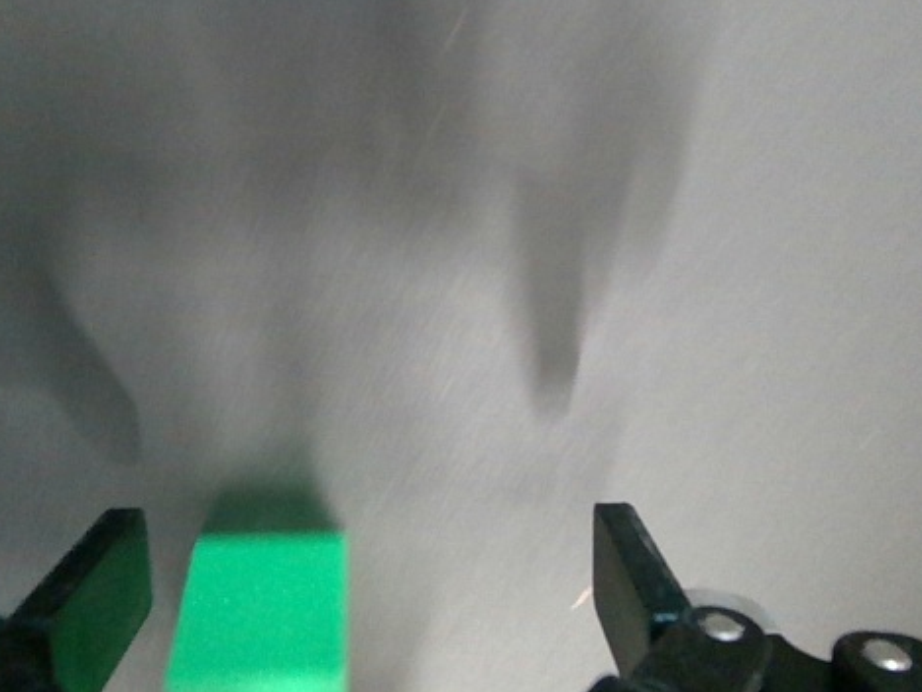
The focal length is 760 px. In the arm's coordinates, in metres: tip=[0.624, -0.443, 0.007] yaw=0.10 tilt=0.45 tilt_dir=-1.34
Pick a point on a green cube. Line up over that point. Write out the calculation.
Green cube: pixel (264, 614)
Spot straight below the gripper: (372, 518)
Error right in the image ≈ -0.022 m
Error up in the image ≈ 0.004 m
Image right, in the arm's axes = (cos(yaw), sin(yaw)) = (cos(0.10), sin(0.10)) = (0.995, 0.100)
Image up, in the arm's axes = (-sin(yaw), cos(yaw)) = (-0.100, 0.995)
Move = error right × image right + error up × image up = -0.022 × (0.995, 0.100) + 0.004 × (-0.100, 0.995) = (-0.022, 0.002) m
Goal = tip + move = (0.624, -0.443) + (-0.022, 0.002) = (0.602, -0.441) m
Distance to move = √((-0.022)² + 0.002²) = 0.022 m
Lined up already (within 0.02 m)? 0.022 ≥ 0.02, so no
